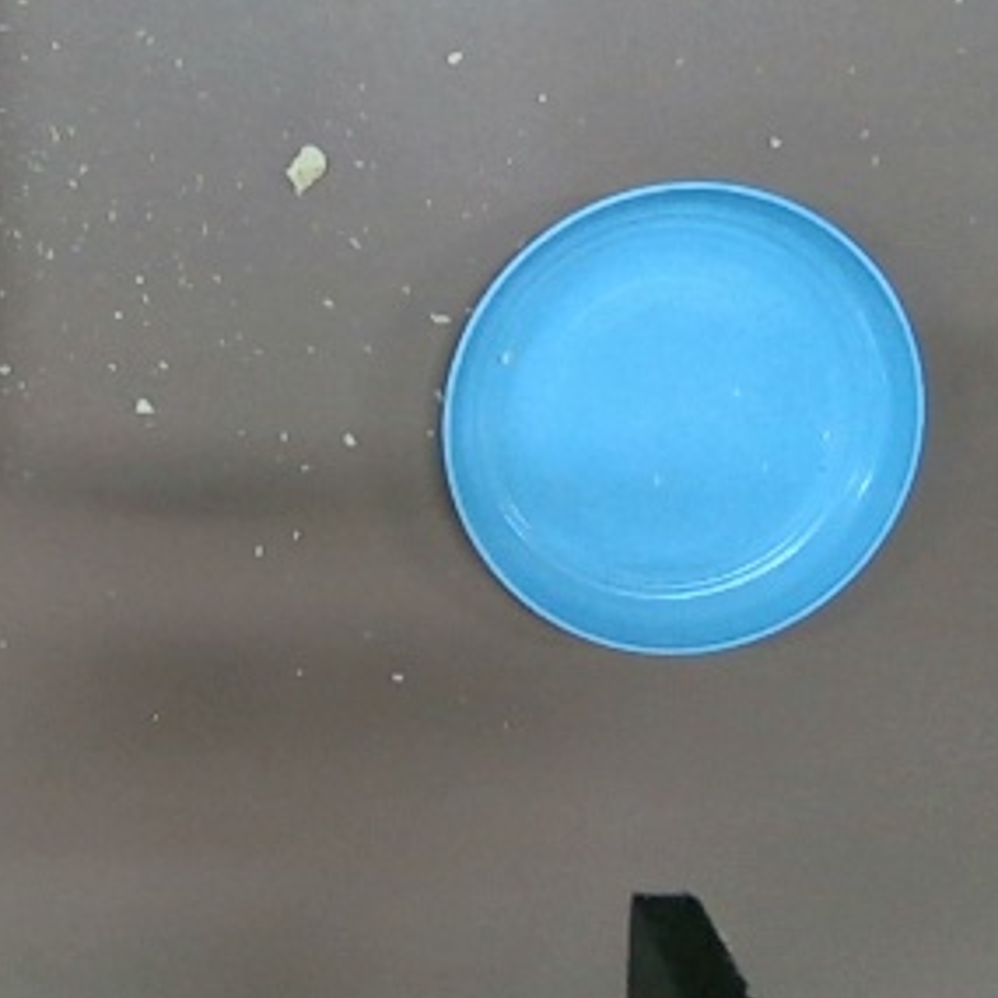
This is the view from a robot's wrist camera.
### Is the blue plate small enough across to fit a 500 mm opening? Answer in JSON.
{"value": true}

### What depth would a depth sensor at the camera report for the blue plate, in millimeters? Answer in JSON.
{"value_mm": 572}

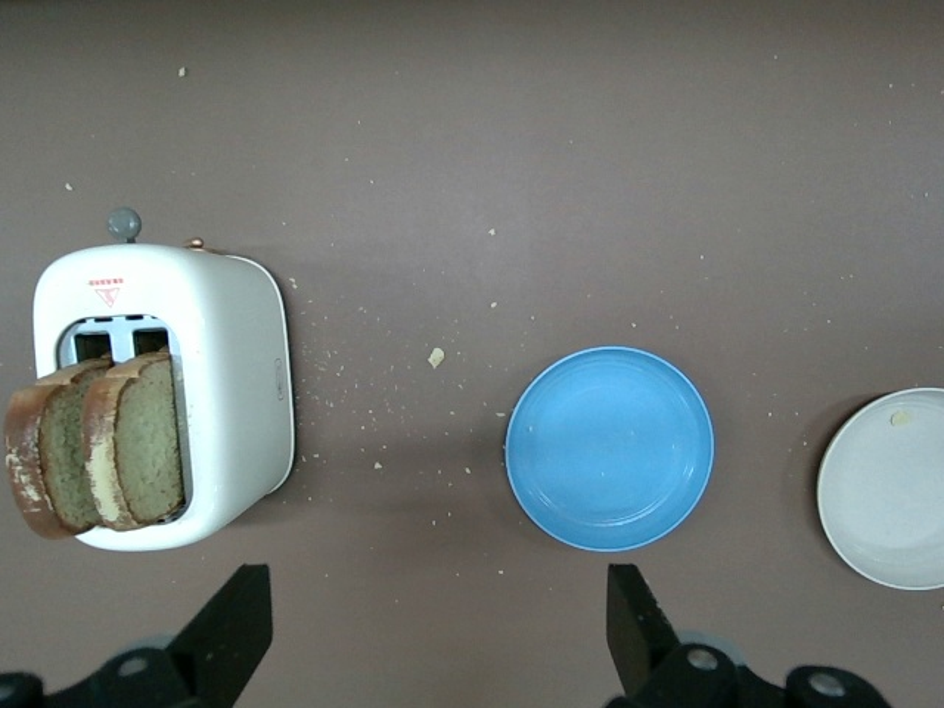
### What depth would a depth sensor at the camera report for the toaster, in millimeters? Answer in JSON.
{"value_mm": 393}

